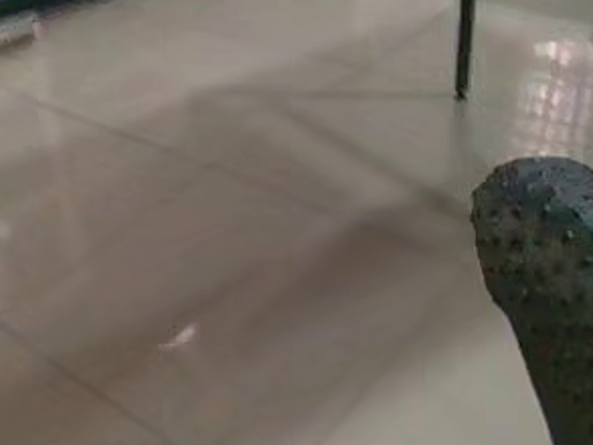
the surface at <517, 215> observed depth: 10.1cm
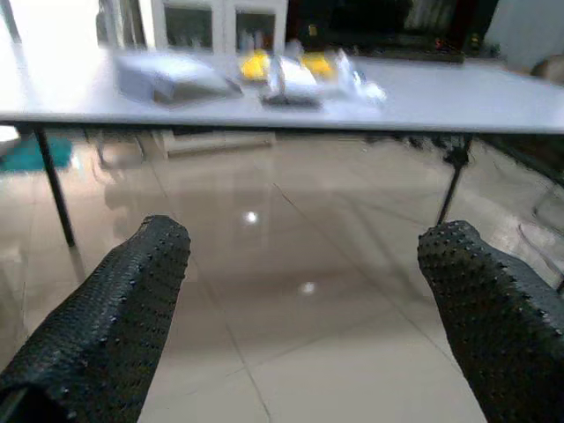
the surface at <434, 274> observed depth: 9.5cm
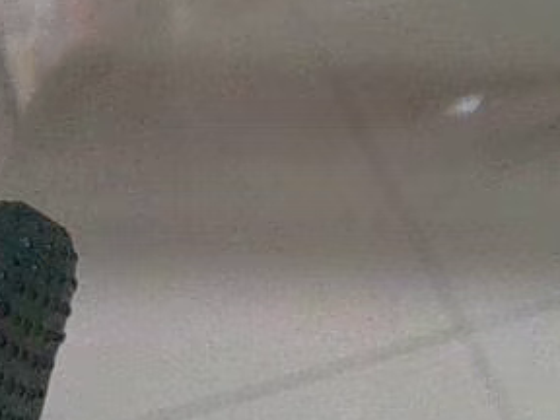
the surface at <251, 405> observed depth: 68.7cm
